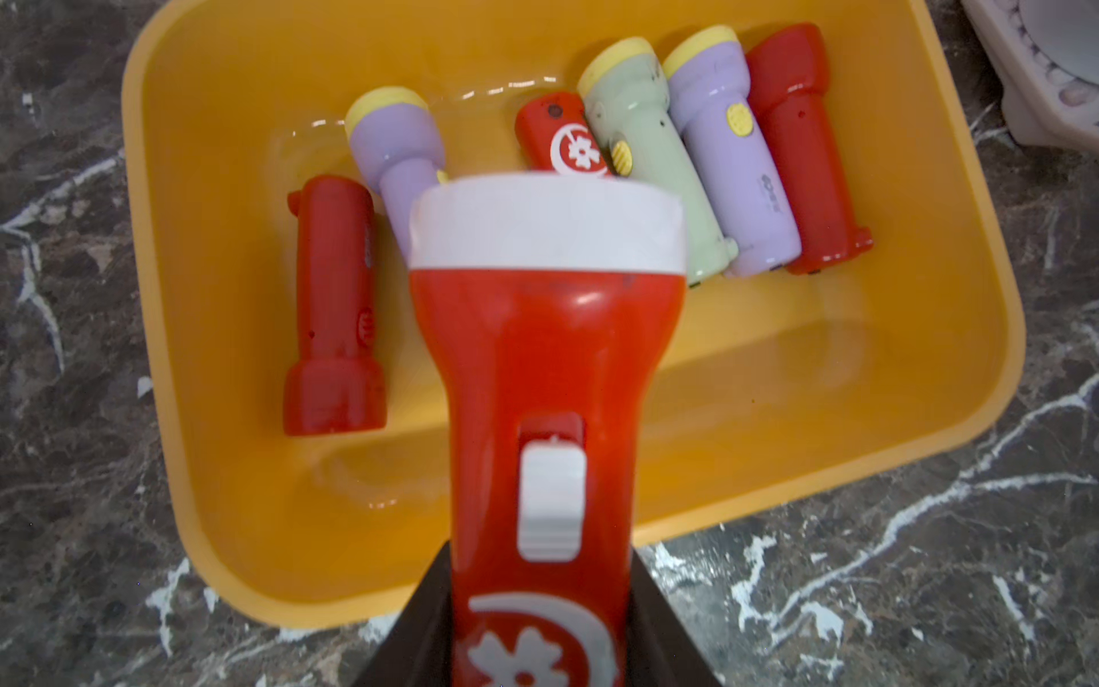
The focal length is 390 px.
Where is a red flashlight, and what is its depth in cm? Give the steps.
Pixel: (333, 399)
Edges: (334, 176), (334, 432)
Span in the image = 432 - 176 = 256 px
Actual span ≈ 11.9 cm
Distance from the camera = focal length * actual span / span in the image = 390 * 11.9 / 256 = 18.1 cm
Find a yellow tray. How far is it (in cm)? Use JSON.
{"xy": [822, 378], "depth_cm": 22.2}
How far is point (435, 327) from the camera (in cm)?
6.4
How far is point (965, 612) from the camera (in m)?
0.223
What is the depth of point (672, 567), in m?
0.216
